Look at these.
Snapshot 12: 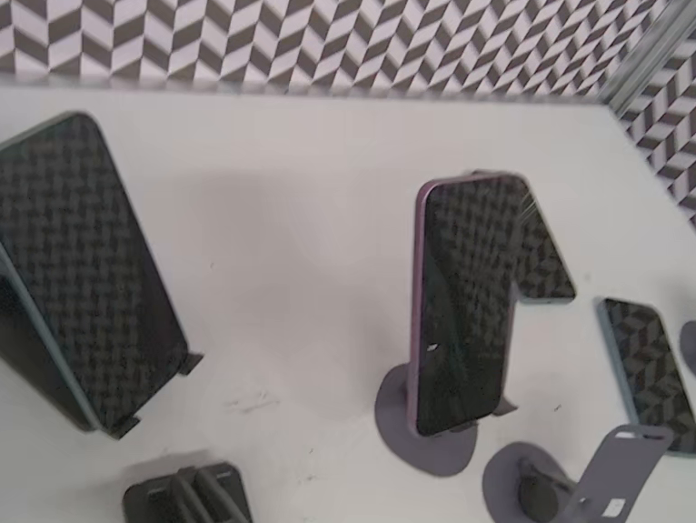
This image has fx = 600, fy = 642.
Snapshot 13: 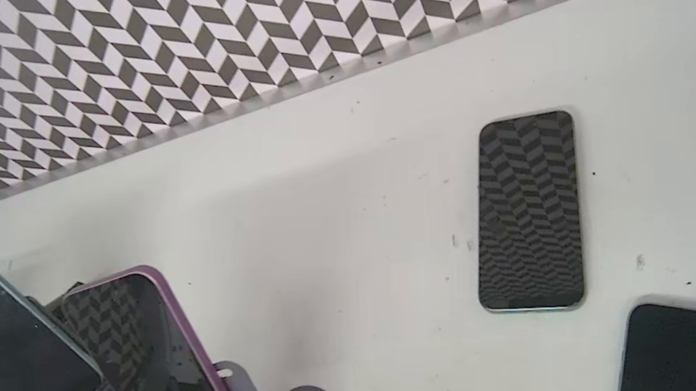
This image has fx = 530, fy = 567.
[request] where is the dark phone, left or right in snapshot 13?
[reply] Right
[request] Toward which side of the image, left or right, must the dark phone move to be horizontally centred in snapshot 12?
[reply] Right
